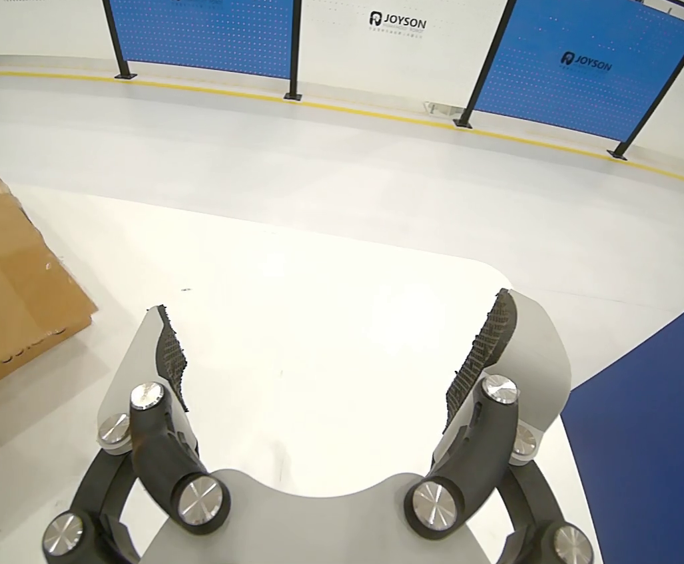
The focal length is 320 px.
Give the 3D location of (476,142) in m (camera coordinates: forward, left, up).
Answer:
(2.429, -0.985, 1.041)

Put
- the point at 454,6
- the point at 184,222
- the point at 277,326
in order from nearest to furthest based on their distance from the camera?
the point at 277,326 → the point at 184,222 → the point at 454,6

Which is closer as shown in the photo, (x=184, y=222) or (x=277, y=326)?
(x=277, y=326)

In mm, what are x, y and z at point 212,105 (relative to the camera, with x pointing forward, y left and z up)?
(2227, 949, 1252)

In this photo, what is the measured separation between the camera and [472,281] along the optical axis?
46.1cm

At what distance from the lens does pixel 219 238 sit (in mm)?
446

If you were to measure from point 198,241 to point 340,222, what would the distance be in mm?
1105

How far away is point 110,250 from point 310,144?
1.808m

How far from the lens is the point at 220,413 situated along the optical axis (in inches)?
11.38

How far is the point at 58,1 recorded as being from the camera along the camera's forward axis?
2.159 metres

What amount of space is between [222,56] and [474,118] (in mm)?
2065

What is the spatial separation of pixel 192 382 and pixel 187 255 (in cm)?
18.3

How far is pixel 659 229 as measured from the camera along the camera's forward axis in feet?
6.638

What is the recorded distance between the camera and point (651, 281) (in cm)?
162.0

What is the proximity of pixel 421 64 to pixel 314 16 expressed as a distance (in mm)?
842

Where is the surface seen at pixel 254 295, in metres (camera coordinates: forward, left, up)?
(0.386, 0.114, -0.019)

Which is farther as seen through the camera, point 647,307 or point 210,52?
point 210,52

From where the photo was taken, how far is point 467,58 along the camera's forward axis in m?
2.323

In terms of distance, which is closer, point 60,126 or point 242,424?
point 242,424

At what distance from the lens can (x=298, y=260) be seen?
43.8cm

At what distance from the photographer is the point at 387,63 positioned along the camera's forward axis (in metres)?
2.378

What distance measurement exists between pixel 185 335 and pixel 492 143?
8.985ft

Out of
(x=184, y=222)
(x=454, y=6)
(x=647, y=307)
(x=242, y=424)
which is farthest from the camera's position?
(x=454, y=6)
